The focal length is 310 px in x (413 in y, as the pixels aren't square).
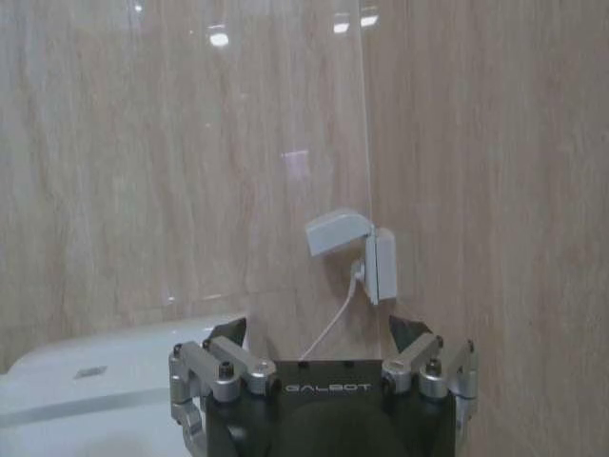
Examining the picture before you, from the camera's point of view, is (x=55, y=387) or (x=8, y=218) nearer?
(x=55, y=387)

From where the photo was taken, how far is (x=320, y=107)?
25.85 inches

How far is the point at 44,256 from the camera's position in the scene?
0.658 m

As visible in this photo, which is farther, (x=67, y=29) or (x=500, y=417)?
(x=67, y=29)

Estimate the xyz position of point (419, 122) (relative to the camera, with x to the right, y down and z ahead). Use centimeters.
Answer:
(14.7, -10.8, 40.2)

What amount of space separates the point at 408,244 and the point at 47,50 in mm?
787

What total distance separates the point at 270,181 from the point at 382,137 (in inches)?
9.55

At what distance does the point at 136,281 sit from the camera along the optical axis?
66.7 centimetres

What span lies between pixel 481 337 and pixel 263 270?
0.464 m

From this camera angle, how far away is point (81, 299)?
664mm

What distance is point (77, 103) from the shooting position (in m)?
0.639

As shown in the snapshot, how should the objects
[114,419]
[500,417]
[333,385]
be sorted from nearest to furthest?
[333,385] → [500,417] → [114,419]

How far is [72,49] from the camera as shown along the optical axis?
637 mm

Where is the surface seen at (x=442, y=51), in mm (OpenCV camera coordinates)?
(145, -145, 328)

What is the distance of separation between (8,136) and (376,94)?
772 millimetres

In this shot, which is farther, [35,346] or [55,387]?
[35,346]

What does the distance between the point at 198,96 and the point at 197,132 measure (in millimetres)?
56

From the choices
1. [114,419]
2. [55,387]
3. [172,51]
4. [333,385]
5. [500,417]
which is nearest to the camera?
[333,385]

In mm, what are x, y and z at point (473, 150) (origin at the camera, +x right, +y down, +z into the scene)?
(156, -57, 286)

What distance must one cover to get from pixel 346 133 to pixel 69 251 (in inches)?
24.77

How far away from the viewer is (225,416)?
4.43 inches

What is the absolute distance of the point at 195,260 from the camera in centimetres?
66.8

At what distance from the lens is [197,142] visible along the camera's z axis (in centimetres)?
65.1
